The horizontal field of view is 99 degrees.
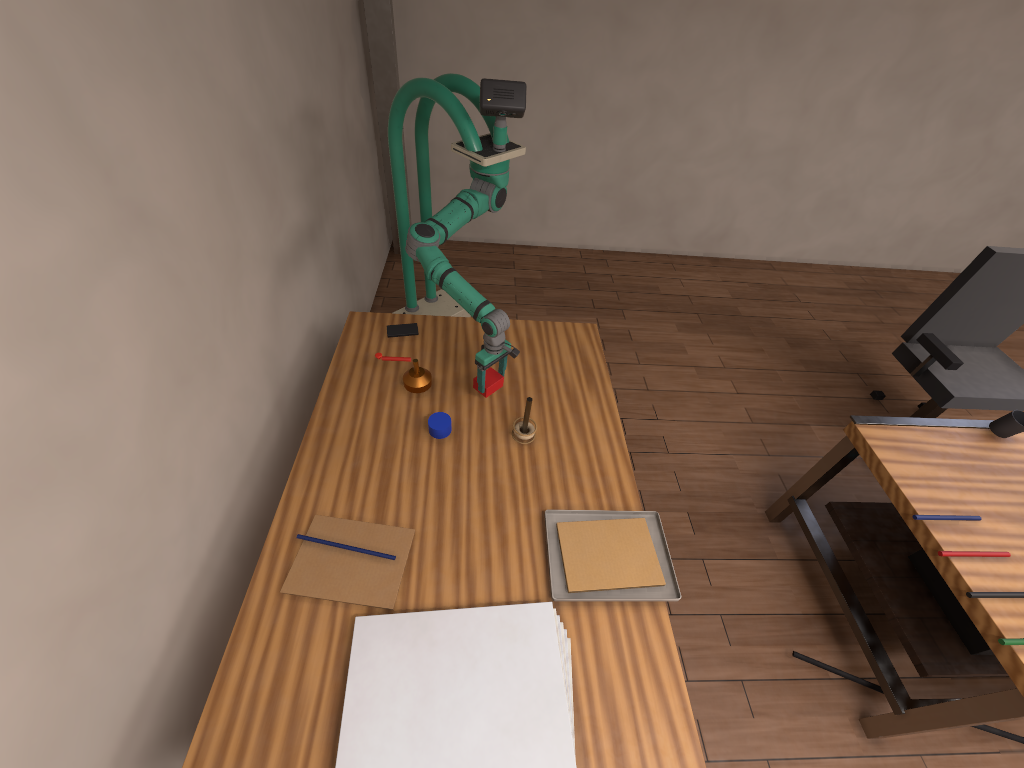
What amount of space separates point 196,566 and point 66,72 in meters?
1.184

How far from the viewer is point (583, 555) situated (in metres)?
1.263

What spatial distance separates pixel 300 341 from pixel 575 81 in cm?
259.5

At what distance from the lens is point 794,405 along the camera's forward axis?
2.827m

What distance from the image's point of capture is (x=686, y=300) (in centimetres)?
354.3

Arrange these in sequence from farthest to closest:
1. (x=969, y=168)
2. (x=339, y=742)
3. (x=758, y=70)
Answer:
1. (x=969, y=168)
2. (x=758, y=70)
3. (x=339, y=742)

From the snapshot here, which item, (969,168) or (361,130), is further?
(969,168)

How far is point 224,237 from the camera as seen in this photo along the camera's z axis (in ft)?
4.347

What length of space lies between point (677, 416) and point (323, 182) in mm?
2320

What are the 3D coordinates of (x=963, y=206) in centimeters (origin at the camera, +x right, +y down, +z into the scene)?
(388.1, -152.6, 376.8)

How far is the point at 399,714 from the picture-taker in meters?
0.967

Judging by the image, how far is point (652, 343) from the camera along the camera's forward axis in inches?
123.42

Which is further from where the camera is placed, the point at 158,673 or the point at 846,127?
the point at 846,127

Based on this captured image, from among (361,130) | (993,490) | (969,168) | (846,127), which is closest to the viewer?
(993,490)

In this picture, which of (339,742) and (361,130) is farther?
(361,130)

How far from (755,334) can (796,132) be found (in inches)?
61.15

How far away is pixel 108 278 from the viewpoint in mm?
918

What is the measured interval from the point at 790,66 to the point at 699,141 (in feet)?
2.201

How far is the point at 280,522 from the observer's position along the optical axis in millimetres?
1273

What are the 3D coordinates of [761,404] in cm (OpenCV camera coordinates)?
(159.9, 13.1, 280.8)

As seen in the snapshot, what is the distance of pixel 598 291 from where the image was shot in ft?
11.567

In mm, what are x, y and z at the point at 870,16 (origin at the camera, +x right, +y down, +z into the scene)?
(2302, -2360, 2815)

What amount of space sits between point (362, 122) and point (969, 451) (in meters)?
3.445
